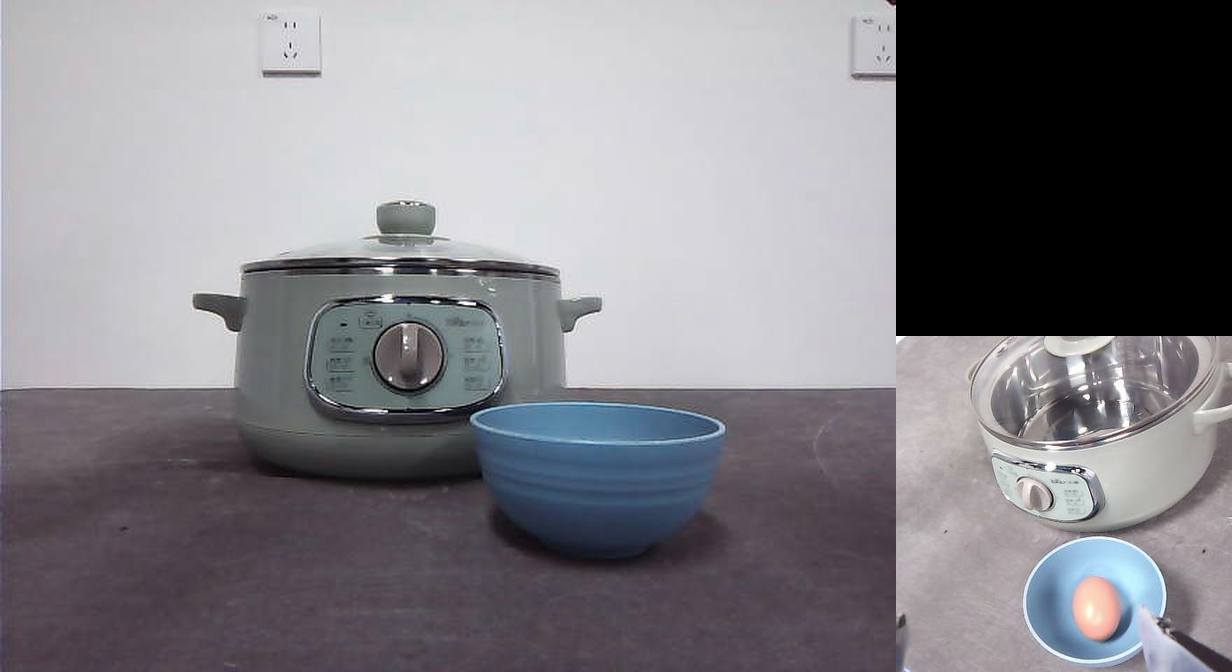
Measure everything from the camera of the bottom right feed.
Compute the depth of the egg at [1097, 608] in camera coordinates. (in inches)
13.8 in

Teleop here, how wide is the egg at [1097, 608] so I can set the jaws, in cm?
4.2 cm

